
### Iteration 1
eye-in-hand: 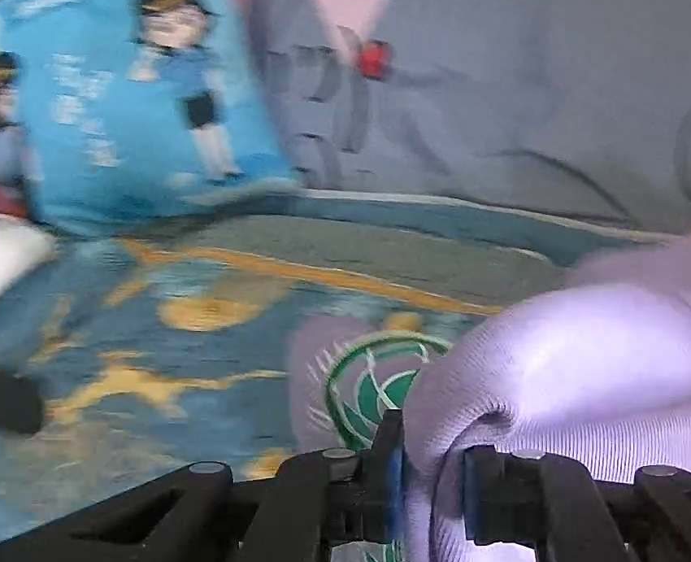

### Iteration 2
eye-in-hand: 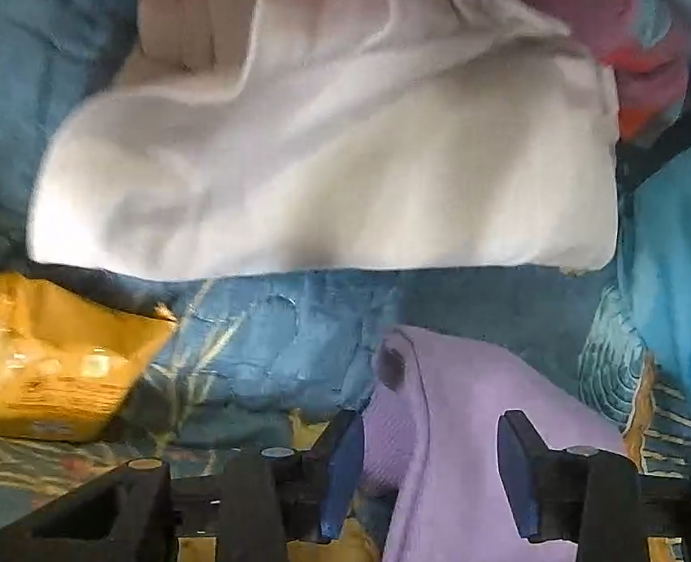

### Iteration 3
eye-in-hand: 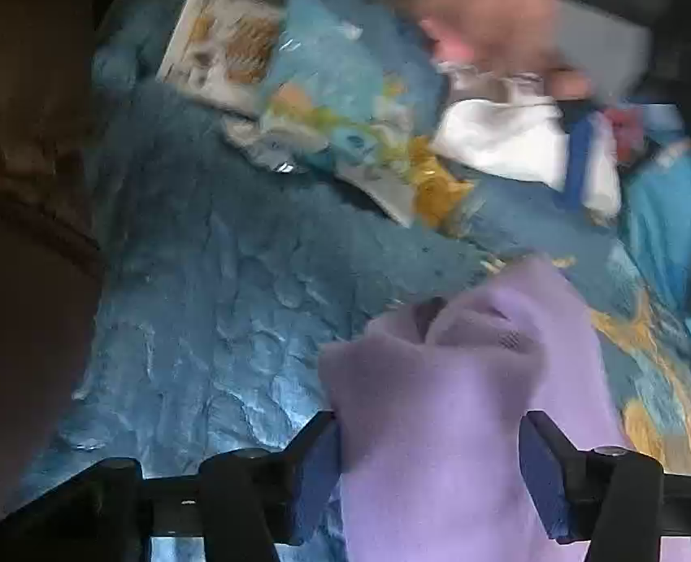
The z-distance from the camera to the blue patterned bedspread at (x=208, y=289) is ten inches.
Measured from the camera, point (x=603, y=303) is twenty-two inches away.
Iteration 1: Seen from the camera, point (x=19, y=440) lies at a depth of sixteen inches.
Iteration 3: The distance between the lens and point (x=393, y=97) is sixteen inches.
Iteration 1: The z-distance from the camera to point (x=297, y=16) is twenty-nine inches.
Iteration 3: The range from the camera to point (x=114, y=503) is three inches.
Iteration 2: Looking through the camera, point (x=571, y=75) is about eight inches away.
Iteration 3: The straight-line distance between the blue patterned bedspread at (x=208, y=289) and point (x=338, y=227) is four inches.
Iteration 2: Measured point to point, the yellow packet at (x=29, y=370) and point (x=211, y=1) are four inches apart.
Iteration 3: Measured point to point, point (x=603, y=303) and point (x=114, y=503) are twenty-two inches apart.
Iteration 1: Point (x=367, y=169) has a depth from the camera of twenty-nine inches.
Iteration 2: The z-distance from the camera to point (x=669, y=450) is twelve inches.
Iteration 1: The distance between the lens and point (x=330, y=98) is twenty-nine inches.
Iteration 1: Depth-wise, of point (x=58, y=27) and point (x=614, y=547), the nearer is point (x=614, y=547).
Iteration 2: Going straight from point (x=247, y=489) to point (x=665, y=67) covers eleven inches.
